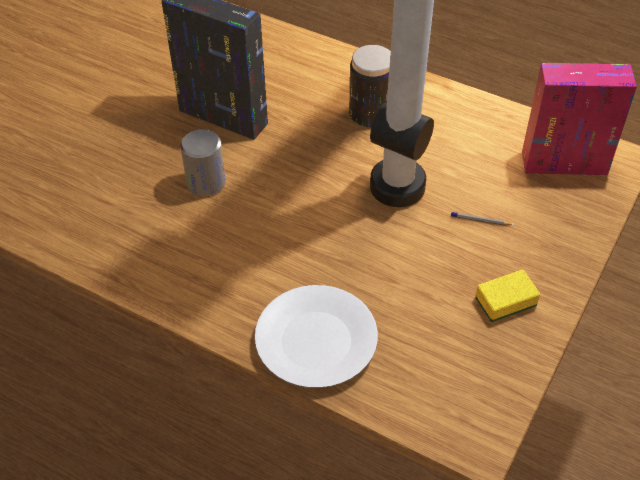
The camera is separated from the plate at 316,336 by 1.6m.
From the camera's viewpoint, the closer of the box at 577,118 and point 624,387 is the box at 577,118.
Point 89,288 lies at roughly 1.6m from the camera.
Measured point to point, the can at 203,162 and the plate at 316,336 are 0.4m apart.
